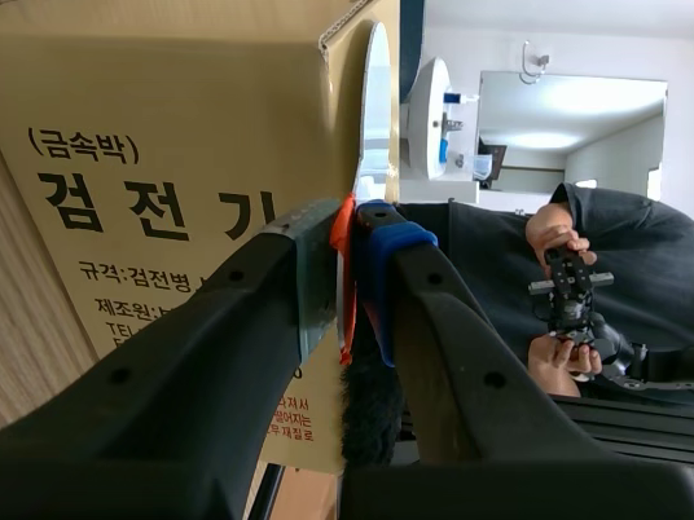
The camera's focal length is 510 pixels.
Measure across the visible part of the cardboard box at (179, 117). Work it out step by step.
Physical span ≈ 13.4 cm
Endpoints: (21, 192), (397, 16)
Apparent span = sqrt((397 - 21)^2 + (192 - 16)^2) = 415 px
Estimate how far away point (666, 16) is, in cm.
230.3
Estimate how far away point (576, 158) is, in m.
3.15
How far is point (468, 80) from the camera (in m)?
2.68
